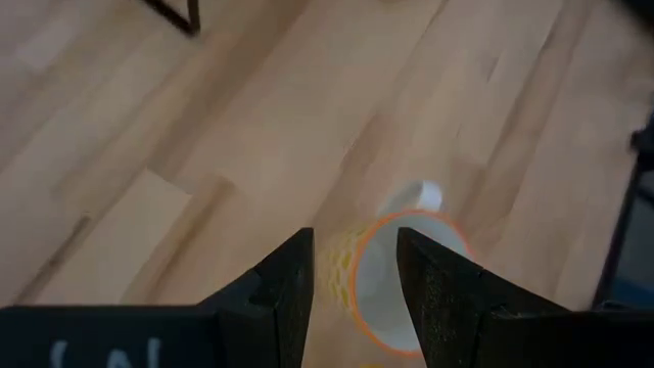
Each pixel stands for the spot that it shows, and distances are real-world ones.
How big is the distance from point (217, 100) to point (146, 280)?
0.152 metres

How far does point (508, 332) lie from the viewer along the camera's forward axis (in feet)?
0.166

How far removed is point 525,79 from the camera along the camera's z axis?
39.6cm

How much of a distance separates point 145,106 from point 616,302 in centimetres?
51.1

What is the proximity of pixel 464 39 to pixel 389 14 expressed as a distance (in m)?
0.095

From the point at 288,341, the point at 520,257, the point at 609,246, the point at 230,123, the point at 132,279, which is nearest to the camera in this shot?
the point at 288,341

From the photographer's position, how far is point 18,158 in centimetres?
23.0

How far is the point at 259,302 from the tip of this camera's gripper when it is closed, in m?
0.054

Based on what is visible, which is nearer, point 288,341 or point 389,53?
point 288,341

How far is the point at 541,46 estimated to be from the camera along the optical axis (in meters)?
0.413

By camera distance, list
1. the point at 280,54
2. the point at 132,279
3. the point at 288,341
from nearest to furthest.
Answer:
the point at 288,341 → the point at 132,279 → the point at 280,54

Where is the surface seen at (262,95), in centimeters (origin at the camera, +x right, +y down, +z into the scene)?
(-5.9, -8.1, 29.0)

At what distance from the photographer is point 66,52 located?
9.72 inches

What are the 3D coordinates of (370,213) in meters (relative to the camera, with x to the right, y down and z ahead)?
(0.038, 0.024, 0.309)

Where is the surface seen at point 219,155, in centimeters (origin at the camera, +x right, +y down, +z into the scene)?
(-9.1, -2.6, 27.3)

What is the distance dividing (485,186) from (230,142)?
10.50 inches

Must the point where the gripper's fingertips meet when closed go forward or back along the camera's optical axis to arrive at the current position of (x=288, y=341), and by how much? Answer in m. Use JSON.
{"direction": "back", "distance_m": 0.041}

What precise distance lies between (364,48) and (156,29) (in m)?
0.187

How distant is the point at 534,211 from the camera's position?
37.4 centimetres

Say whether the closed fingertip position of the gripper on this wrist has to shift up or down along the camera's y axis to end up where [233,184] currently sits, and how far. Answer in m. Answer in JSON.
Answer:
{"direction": "up", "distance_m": 0.022}

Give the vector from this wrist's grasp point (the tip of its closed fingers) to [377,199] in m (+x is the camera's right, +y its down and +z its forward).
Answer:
(0.035, -0.008, 0.204)

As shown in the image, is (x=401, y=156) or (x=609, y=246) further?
(x=609, y=246)

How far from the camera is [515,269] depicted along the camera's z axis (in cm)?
35.5

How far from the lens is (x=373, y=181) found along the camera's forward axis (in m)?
0.314

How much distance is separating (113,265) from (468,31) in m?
0.418

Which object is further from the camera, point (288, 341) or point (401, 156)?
point (401, 156)

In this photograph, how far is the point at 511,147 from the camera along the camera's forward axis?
0.375m
